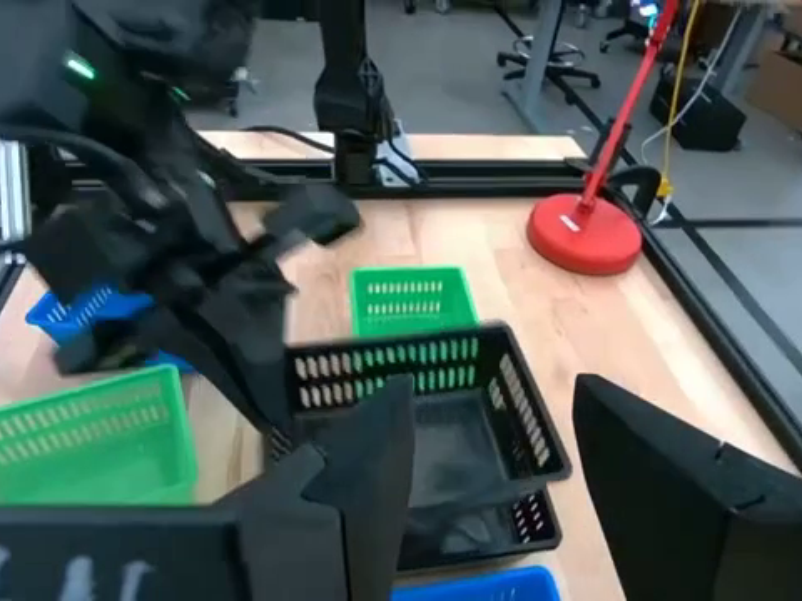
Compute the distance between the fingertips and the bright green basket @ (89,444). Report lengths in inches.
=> Roughly 17.0 inches.
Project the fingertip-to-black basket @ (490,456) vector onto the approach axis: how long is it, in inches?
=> Roughly 10.4 inches.
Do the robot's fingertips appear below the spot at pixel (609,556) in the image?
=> No.
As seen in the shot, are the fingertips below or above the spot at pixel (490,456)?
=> Above.
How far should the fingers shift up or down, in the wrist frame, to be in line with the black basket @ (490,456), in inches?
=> Down by 8.3 inches.
